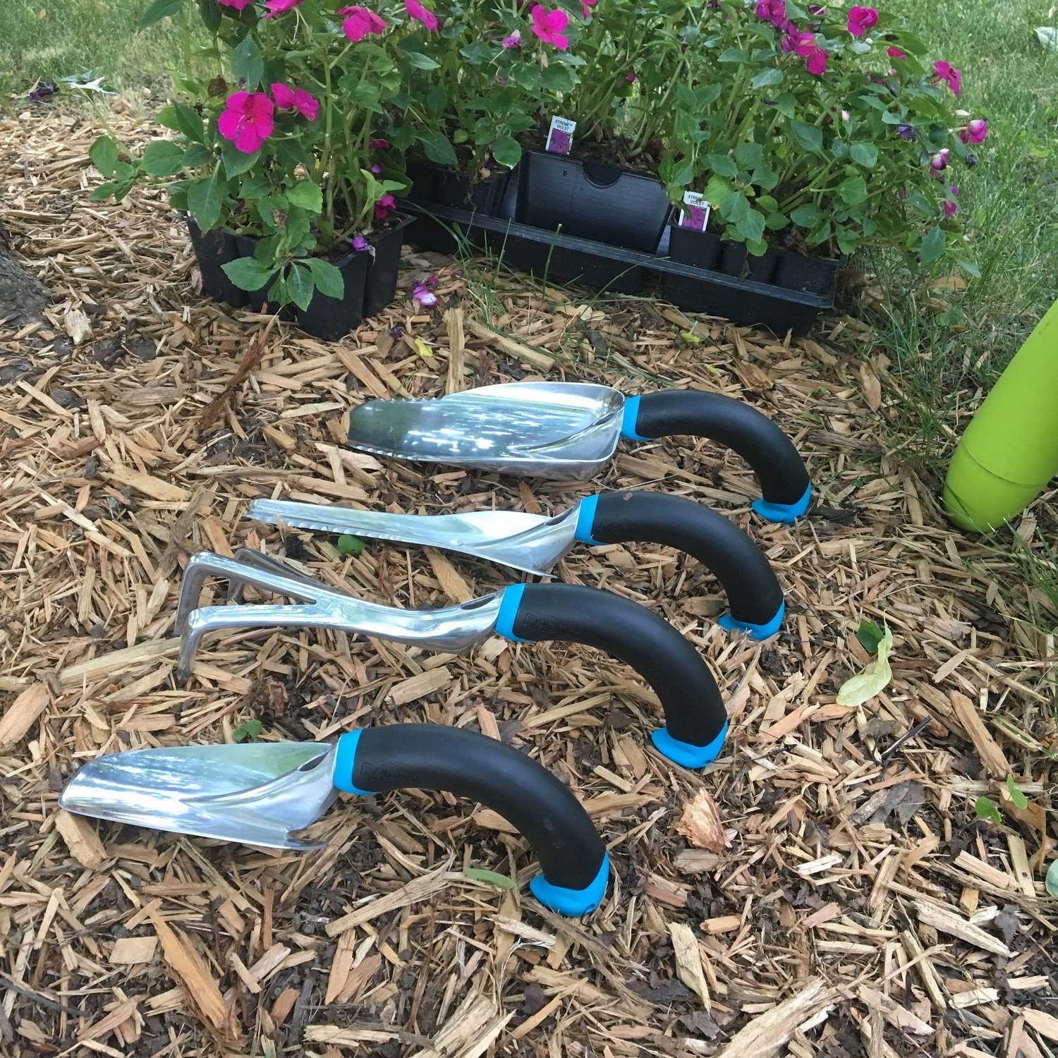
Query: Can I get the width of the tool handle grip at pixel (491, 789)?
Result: 0.033 m
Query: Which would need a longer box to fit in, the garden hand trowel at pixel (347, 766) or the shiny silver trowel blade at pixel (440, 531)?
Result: the garden hand trowel
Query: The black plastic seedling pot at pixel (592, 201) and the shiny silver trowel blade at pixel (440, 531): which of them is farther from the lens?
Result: the black plastic seedling pot
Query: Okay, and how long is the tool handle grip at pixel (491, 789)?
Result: 0.152 m
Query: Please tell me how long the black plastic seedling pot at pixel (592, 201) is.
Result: 0.129 m
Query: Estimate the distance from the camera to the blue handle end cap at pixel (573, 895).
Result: 0.711 m
